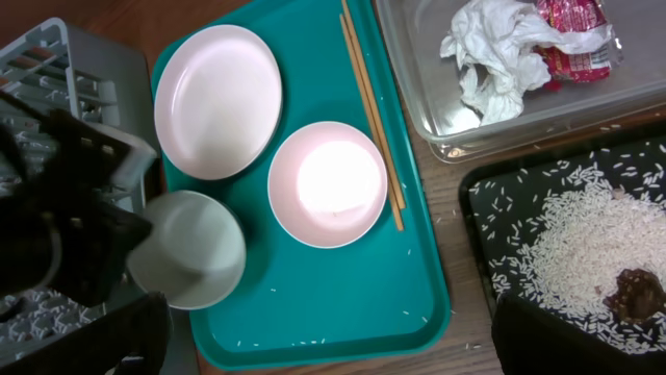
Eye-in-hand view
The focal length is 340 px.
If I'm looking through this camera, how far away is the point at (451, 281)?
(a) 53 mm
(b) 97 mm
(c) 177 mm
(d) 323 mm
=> d
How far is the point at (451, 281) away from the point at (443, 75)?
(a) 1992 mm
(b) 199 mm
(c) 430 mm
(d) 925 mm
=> b
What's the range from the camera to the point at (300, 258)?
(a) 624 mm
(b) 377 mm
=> b
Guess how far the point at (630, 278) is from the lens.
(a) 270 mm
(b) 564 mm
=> a
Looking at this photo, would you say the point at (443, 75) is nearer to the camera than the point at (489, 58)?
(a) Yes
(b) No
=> b
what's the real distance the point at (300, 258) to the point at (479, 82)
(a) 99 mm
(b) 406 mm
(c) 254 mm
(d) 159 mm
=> c
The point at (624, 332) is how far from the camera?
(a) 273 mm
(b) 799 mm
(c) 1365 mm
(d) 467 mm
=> a
